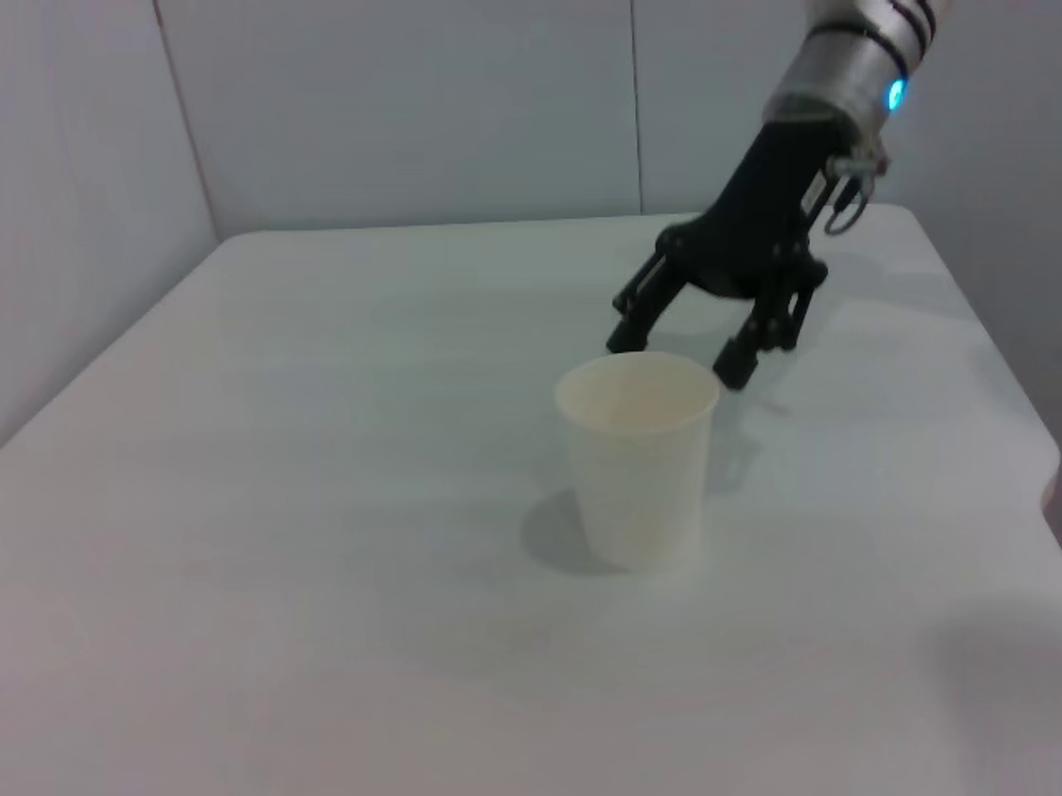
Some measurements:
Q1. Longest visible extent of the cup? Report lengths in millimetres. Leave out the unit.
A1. 97

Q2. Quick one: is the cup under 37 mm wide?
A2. no

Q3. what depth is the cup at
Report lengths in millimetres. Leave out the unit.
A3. 459

